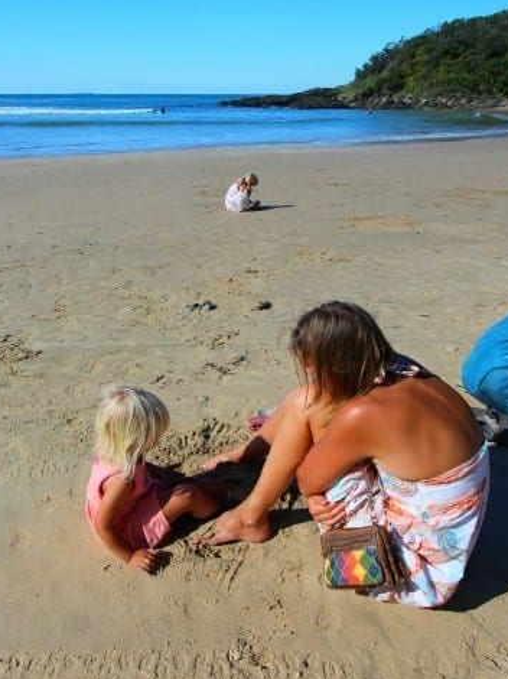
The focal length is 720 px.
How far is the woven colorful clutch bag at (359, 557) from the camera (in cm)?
247.7
